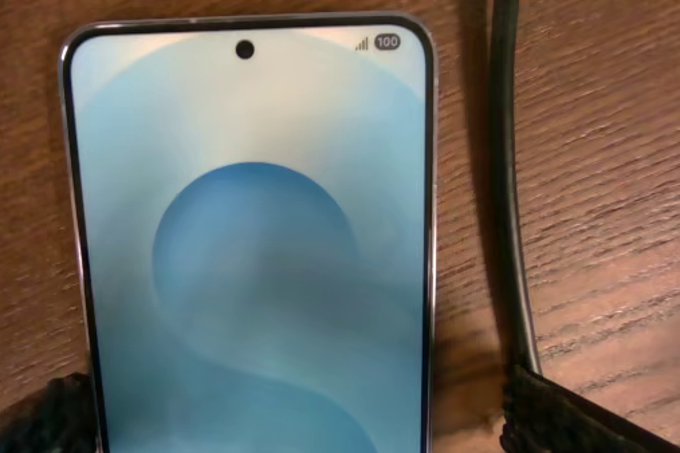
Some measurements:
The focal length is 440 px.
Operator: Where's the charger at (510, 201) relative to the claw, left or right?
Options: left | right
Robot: right
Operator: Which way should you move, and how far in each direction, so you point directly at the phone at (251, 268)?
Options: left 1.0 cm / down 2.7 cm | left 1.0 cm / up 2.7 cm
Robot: left 1.0 cm / up 2.7 cm
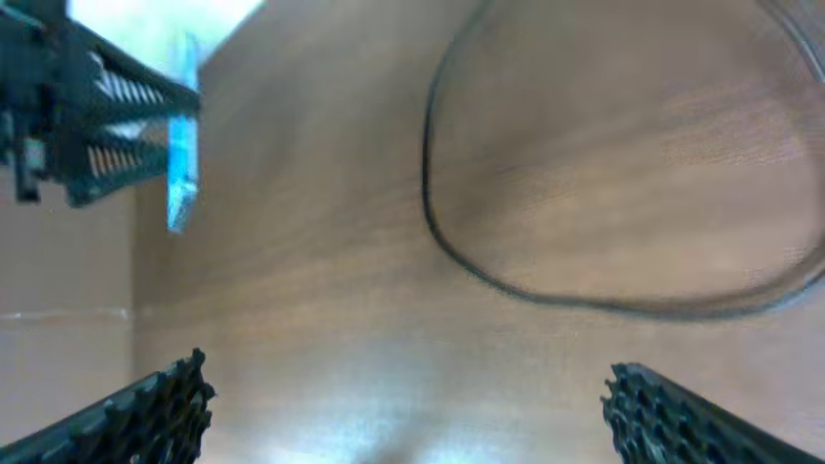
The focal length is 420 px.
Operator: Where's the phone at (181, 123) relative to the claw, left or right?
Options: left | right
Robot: left
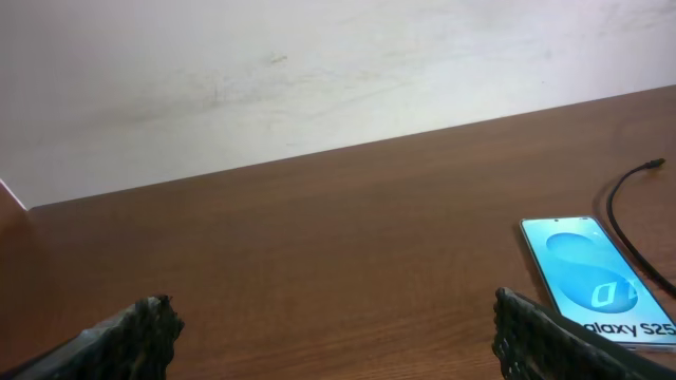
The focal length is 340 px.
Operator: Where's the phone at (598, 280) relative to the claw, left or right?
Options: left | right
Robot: right
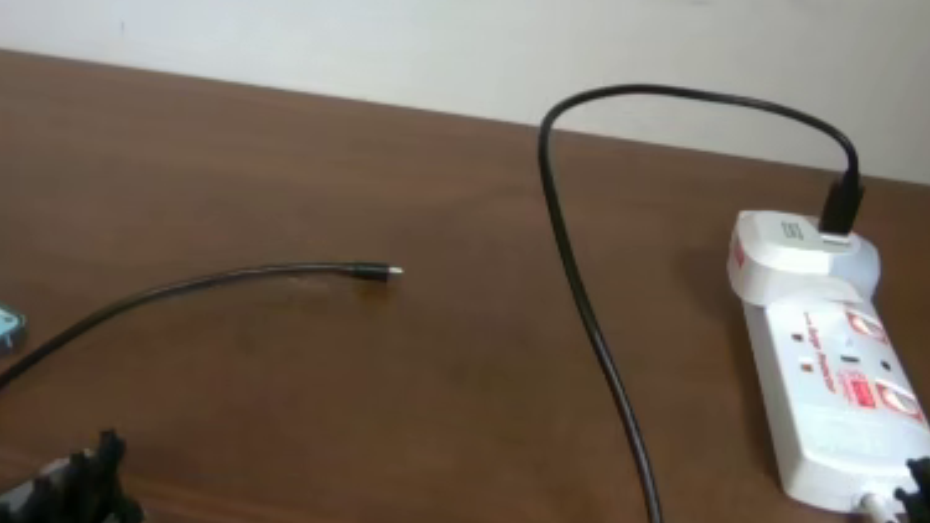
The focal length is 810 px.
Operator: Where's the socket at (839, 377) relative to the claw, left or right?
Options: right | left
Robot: right
